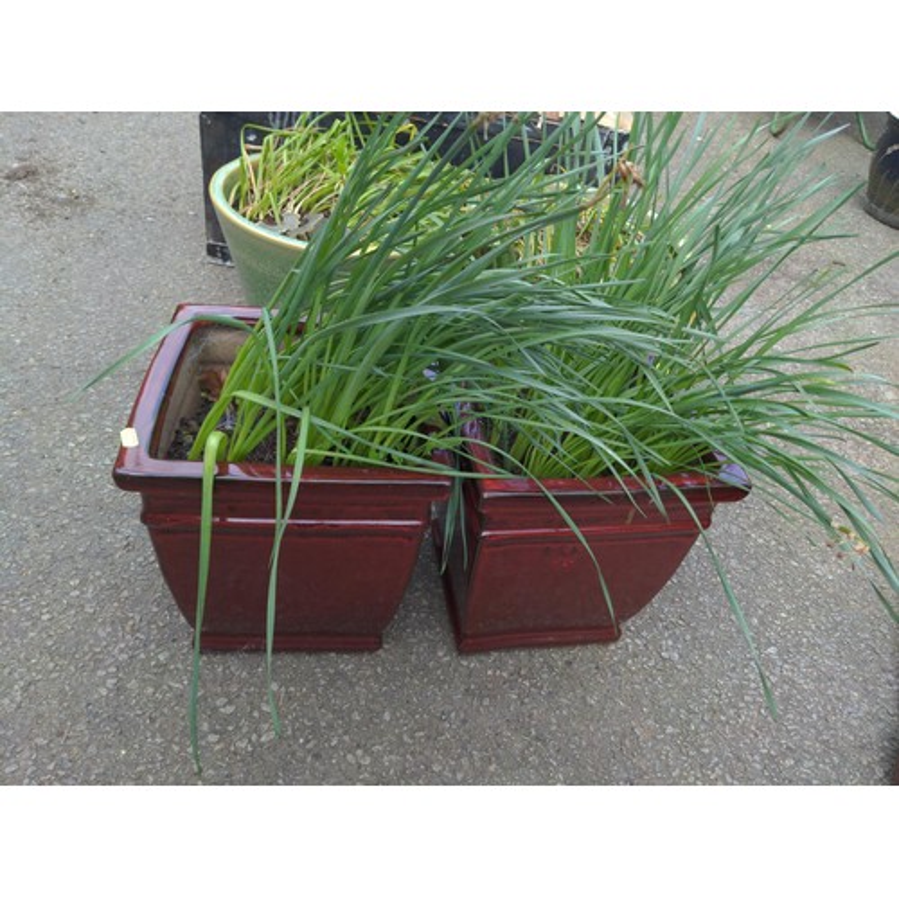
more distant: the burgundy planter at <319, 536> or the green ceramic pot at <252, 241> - The green ceramic pot
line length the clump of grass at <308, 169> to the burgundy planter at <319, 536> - 0.65 m
